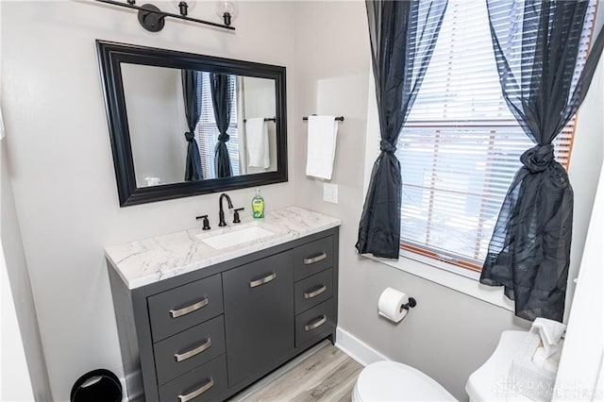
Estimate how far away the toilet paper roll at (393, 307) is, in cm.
171.6
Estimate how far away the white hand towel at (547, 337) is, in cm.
101.3
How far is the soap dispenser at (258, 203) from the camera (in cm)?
210.7
